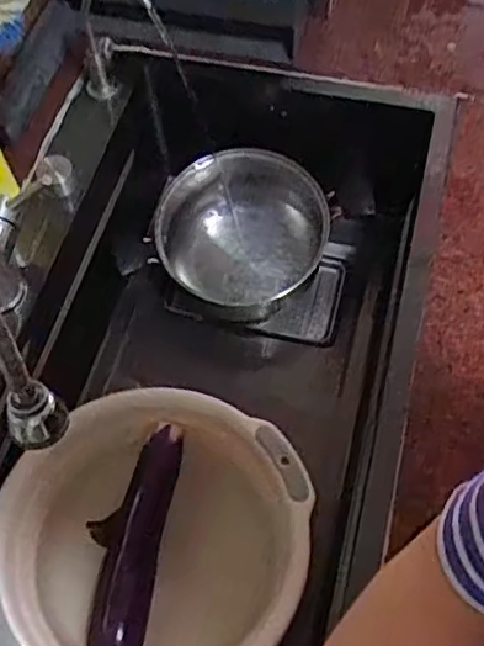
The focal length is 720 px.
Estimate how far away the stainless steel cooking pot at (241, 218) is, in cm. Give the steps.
Edges: (152, 224), (330, 224)
Real size ≈ 22.4 cm
Size in the image = 330 − 152 = 178 px
Depth = focal length × real size ÷ size in the image = 720 × 22.4 ÷ 178 = 90.6 cm
